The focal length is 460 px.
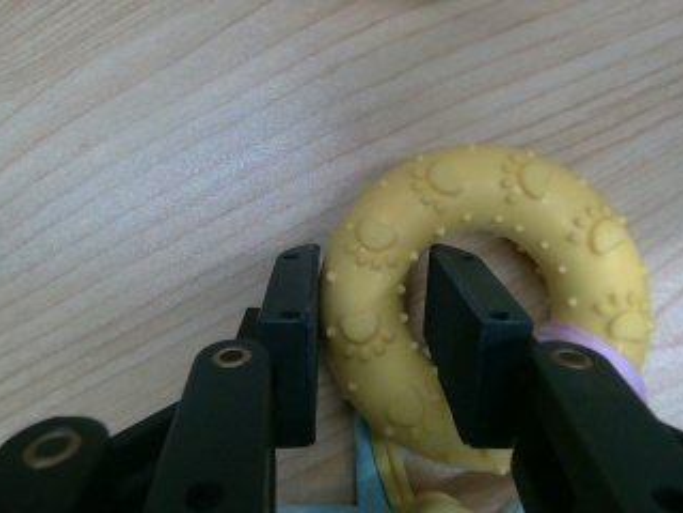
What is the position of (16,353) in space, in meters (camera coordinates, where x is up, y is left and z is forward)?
(-0.025, 0.082, 0.114)

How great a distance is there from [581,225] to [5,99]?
14.3cm

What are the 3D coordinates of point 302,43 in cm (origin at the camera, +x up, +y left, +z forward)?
(5.7, 1.1, 12.4)

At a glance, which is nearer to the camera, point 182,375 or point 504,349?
point 504,349

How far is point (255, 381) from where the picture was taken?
6.4 cm

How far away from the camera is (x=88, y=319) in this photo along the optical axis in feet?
0.377

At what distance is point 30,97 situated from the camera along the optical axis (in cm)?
12.1

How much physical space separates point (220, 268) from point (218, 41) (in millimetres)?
61

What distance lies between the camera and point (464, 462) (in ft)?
0.265

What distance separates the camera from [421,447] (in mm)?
81

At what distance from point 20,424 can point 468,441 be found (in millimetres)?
108

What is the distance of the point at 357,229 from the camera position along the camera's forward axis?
0.085 meters

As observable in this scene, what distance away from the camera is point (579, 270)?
0.084m

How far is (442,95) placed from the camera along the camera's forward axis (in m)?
0.122

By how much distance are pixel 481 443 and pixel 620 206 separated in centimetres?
8.0

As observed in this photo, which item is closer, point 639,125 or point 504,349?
point 504,349
